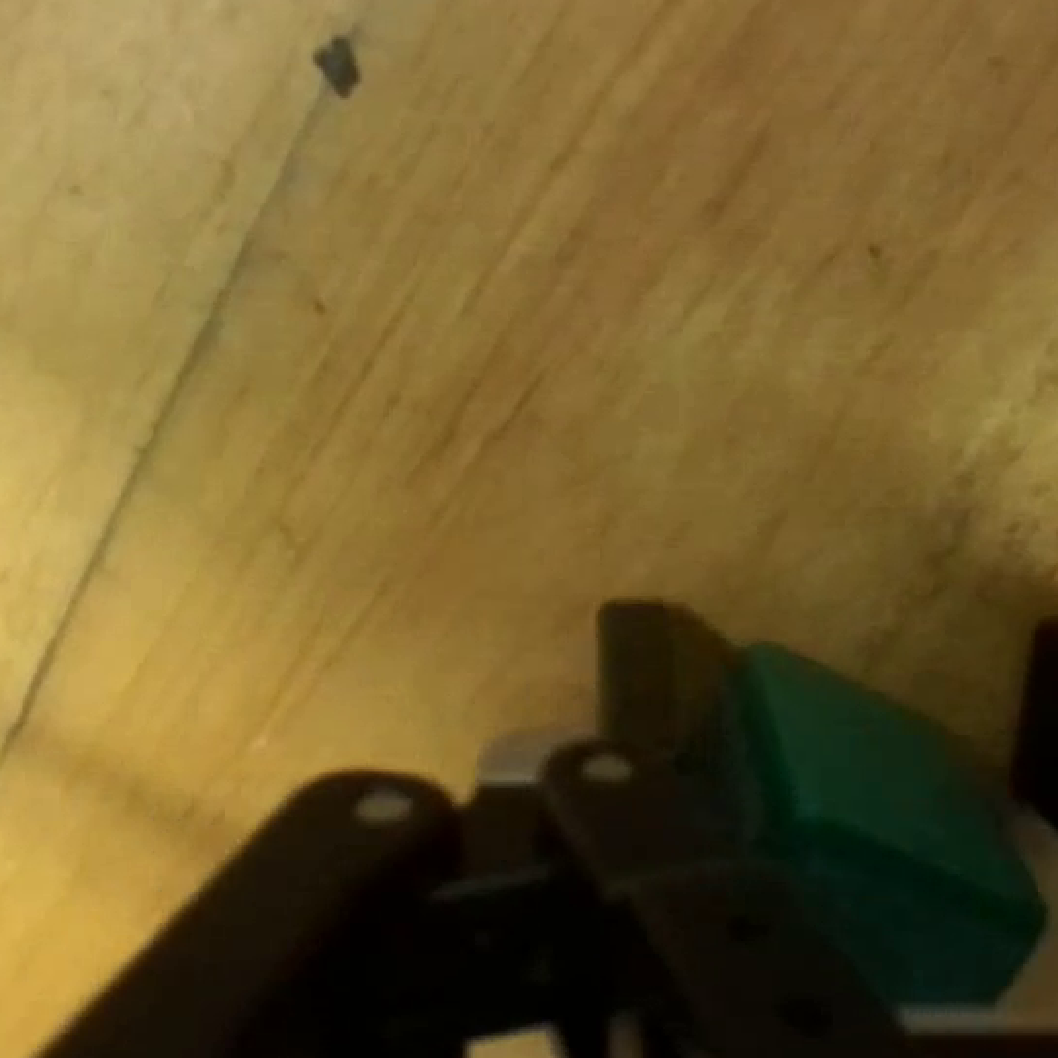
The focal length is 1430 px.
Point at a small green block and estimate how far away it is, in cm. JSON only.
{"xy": [875, 802], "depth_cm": 14.2}
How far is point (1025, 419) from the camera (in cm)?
16.3
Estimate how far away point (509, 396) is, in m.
0.167
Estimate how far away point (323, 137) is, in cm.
16.1
